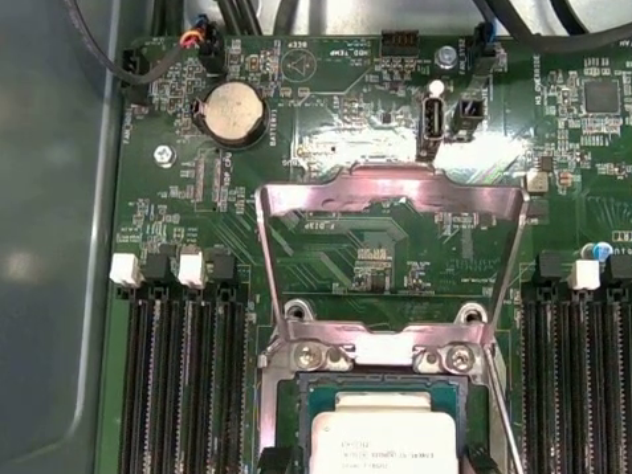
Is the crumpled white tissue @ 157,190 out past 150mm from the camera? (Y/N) Not visible.
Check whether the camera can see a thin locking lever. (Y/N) Y.
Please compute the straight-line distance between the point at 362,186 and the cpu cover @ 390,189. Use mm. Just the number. 6
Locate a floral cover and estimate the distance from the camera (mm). Not in this picture.
